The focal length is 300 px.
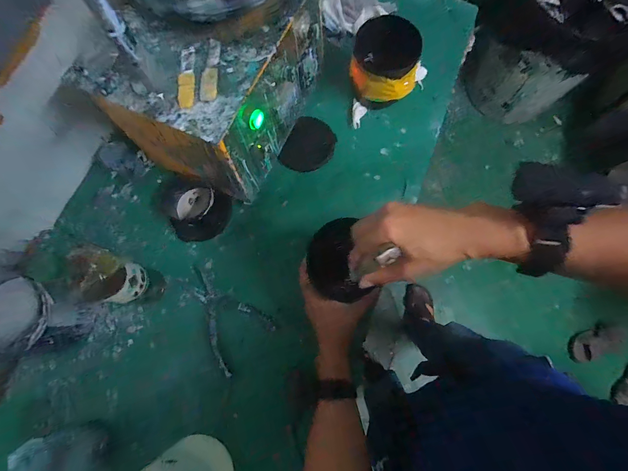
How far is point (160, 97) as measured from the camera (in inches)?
15.26

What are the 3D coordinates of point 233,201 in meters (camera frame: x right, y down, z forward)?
(-0.161, -0.067, 0.593)

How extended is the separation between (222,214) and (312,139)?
24.2 cm

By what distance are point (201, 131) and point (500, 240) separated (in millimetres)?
355

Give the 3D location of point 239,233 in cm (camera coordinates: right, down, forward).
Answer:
(-15.0, -0.5, 59.4)

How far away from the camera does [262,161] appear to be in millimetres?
540

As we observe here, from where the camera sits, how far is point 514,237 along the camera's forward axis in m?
0.267

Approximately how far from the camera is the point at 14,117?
1.585 feet

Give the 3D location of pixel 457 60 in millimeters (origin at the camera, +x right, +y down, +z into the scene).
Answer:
(339, -414, 700)

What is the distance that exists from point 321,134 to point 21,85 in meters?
0.508

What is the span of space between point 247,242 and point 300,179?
0.173 metres

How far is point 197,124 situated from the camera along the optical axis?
37.7cm

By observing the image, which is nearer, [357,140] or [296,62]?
[296,62]

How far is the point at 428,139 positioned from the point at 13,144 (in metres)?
0.750

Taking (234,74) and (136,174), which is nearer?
(234,74)

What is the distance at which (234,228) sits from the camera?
593mm

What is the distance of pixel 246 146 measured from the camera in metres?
0.465

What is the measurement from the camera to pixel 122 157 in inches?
23.40

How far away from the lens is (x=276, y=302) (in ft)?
1.908

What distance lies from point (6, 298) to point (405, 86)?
0.783m
